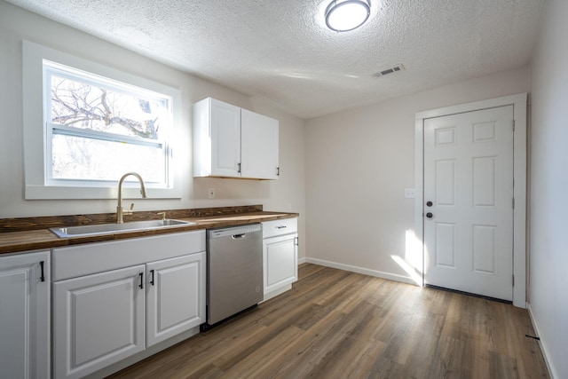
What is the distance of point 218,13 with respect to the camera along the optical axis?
1702 mm

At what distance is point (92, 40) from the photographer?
1954mm

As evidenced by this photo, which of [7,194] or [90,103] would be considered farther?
[90,103]

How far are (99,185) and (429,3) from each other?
2.75m

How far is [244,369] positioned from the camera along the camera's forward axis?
63.4 inches

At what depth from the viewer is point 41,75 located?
1.71m

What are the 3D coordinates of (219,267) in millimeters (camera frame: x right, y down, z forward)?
(-542, 658, 2076)

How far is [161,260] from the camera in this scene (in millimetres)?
1737

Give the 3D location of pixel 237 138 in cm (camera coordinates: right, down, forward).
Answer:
(-50, -54, 265)

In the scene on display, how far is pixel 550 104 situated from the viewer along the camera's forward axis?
162cm

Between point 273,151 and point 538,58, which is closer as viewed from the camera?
point 538,58

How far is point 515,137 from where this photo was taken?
2.43 m

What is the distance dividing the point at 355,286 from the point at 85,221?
9.26 feet

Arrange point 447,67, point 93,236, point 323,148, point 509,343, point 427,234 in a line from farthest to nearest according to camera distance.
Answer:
point 323,148, point 427,234, point 447,67, point 509,343, point 93,236

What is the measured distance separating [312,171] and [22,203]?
3.29 m

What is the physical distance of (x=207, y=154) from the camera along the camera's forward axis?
2449 mm

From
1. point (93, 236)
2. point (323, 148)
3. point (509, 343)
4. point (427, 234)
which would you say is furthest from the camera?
point (323, 148)

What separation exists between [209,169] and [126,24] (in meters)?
1.26

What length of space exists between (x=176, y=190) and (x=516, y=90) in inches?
139

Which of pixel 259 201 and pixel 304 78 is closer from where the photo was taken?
pixel 304 78

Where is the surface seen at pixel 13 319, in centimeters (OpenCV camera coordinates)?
(-132, 63, 121)

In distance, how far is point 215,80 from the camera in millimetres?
2725

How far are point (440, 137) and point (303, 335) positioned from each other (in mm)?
2608
